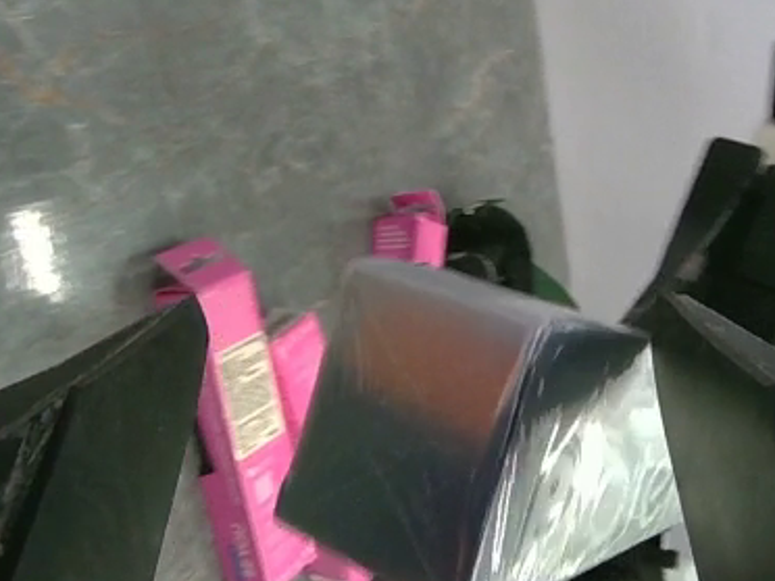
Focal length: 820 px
How much more forward travel do the fingers need to be level with the box at pixel (240, 411)? Reply in plain English.
Around 0.094 m to go.
Is the box at pixel (240, 411) to your left, gripper-wise? (yes/no)
Yes.
